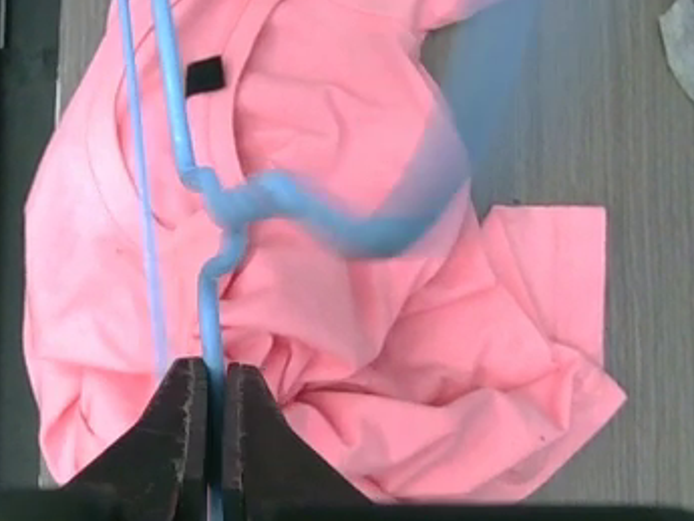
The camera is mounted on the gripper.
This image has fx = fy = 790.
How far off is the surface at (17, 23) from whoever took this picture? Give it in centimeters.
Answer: 38.2
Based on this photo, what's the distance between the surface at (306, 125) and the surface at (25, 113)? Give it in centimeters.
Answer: 14.1
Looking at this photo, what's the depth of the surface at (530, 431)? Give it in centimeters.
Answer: 34.6
